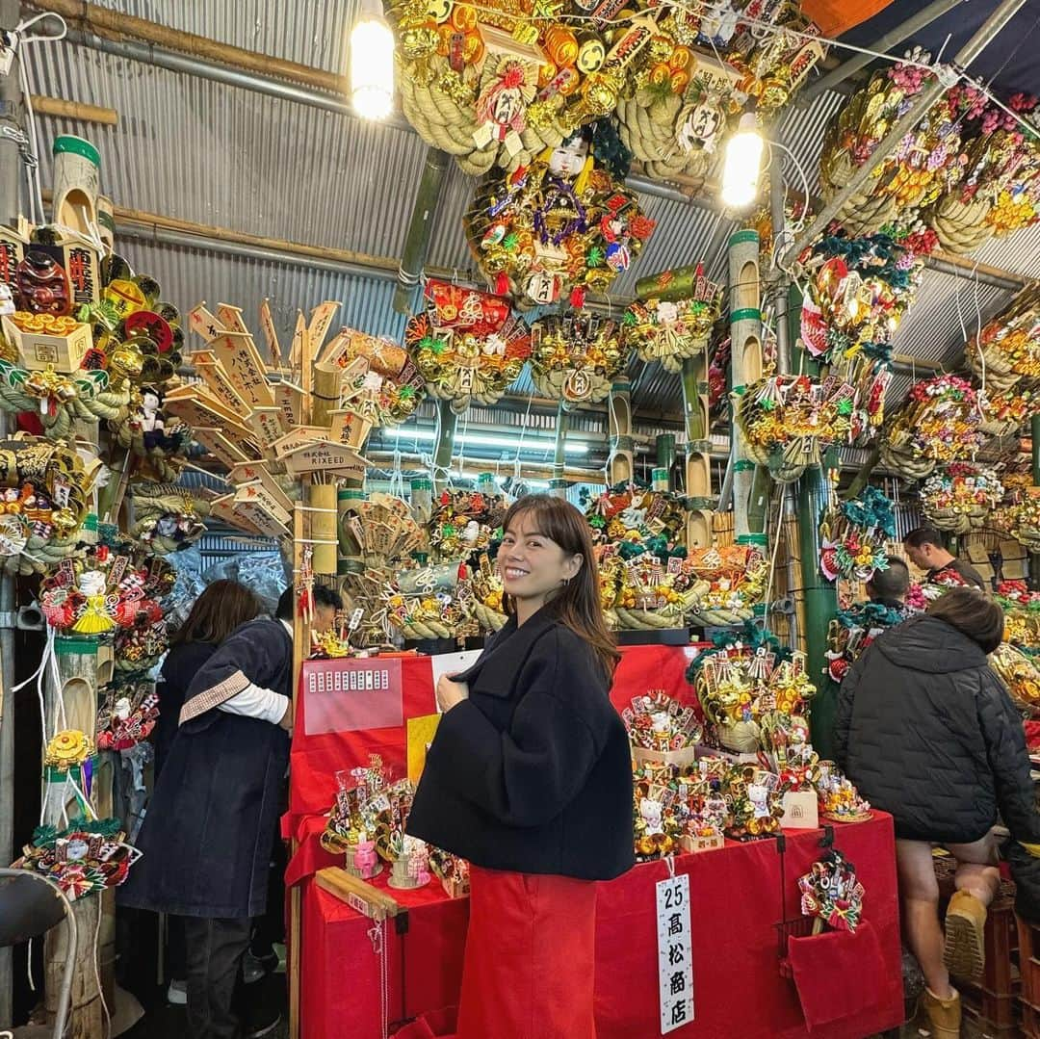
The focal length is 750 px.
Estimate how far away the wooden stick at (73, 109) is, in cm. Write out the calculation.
Endpoints: (30, 103), (118, 119)
Actual span ≈ 37.7 cm
Span in pixels = √((118 − 30)² + (119 − 103)²) = 89 px
Depth = focal length × actual span ÷ span in pixels = 750 × 37.7 ÷ 89 = 317.7 cm
